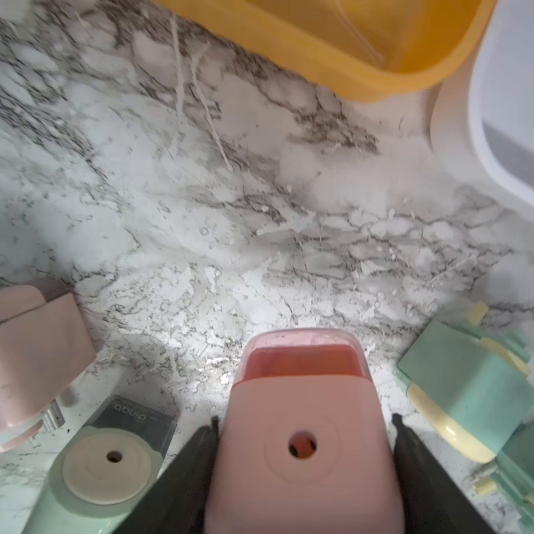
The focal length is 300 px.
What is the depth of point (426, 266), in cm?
25.0
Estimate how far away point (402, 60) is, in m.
0.21
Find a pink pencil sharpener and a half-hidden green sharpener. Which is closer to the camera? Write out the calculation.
Pink pencil sharpener: at (303, 470), depth ≈ 7.7 cm
Half-hidden green sharpener: at (463, 370), depth ≈ 19.8 cm
Compare the depths: 7.7 < 19.8
Closer: pink pencil sharpener
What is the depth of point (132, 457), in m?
0.18
